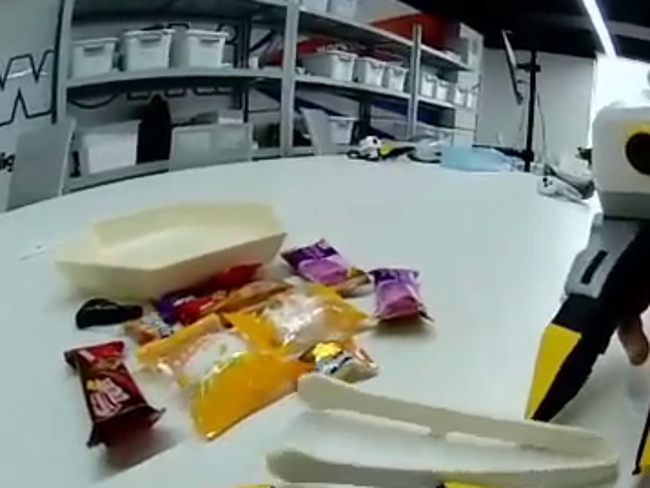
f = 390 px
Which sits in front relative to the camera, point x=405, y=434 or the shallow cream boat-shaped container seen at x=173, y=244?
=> That's point x=405, y=434.
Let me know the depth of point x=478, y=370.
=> Maybe 184 millimeters.
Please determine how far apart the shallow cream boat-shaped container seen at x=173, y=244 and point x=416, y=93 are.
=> Roughly 3609 millimeters in a straight line.
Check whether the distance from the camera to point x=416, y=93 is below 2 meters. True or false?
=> false
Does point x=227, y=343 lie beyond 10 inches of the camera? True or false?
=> false
